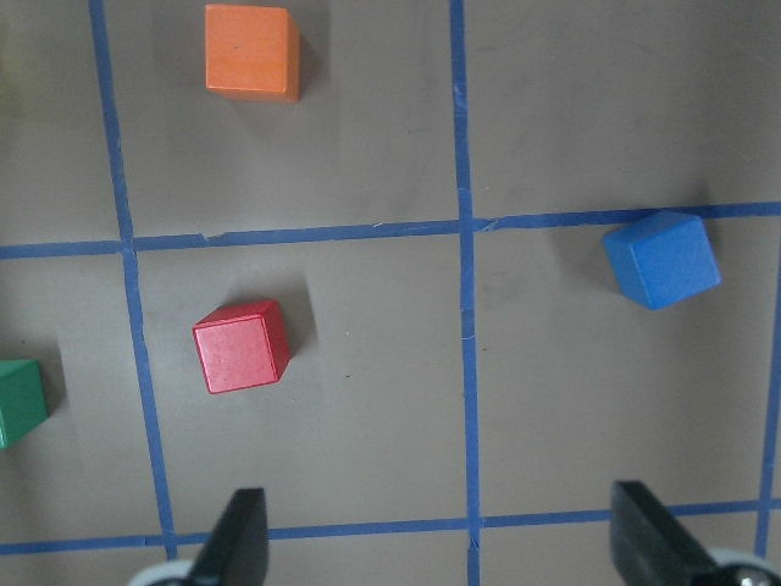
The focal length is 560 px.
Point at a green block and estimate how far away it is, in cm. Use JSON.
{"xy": [22, 405], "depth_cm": 40.3}
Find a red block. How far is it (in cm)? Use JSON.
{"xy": [239, 338], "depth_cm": 37.3}
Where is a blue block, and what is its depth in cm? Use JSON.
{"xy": [663, 261], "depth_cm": 36.7}
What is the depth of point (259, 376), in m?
0.379
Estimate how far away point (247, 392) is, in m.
0.434
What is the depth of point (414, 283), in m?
0.419
